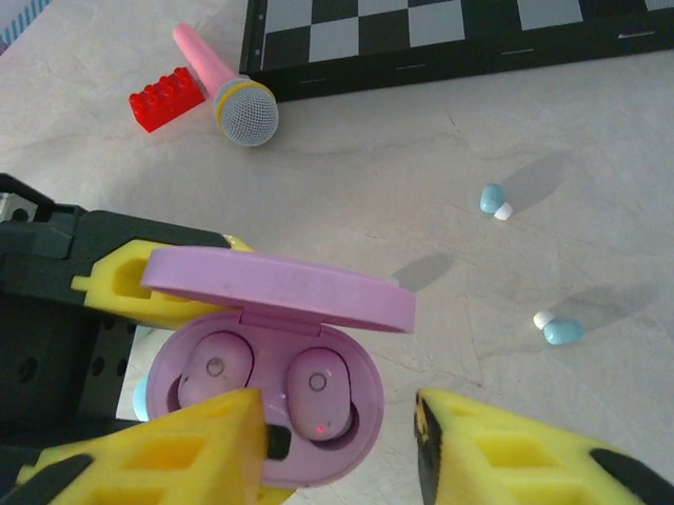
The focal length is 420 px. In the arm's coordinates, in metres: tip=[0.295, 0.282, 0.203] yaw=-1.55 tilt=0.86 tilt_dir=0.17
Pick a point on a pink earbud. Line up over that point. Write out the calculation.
Pink earbud: at (218, 367)
Where the gripper would land: (342, 410)
Offset right in the picture ~ -0.028 m
Offset up in the picture ~ 0.010 m
Picture right, in the arm's axes = (cos(yaw), sin(yaw)) = (cos(-1.55), sin(-1.55)) = (0.021, -1.000)
Picture up, in the arm's axes = (-sin(yaw), cos(yaw)) = (1.000, 0.021)
Move = offset right * picture right + offset up * picture up = -0.028 * (0.021, -1.000) + 0.010 * (1.000, 0.021) = (0.009, 0.028) m
Goal = tip + move = (0.295, 0.282) + (0.009, 0.028) = (0.304, 0.310) m
Length of the move = sqrt(0.009**2 + 0.028**2) = 0.029 m
Lined up to begin with (within 0.02 m)? 0.029 >= 0.02, so no
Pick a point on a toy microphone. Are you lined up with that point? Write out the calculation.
Toy microphone: at (246, 109)
Where the gripper would land: (342, 410)
Offset right in the picture ~ -0.094 m
Offset up in the picture ~ 0.225 m
Picture right, in the arm's axes = (cos(yaw), sin(yaw)) = (cos(-1.55), sin(-1.55)) = (0.021, -1.000)
Picture up, in the arm's axes = (-sin(yaw), cos(yaw)) = (1.000, 0.021)
Move = offset right * picture right + offset up * picture up = -0.094 * (0.021, -1.000) + 0.225 * (1.000, 0.021) = (0.223, 0.099) m
Goal = tip + move = (0.295, 0.282) + (0.223, 0.099) = (0.518, 0.381) m
Length of the move = sqrt(0.223**2 + 0.099**2) = 0.244 m
Lined up (within 0.02 m)? 0.244 >= 0.02, so no
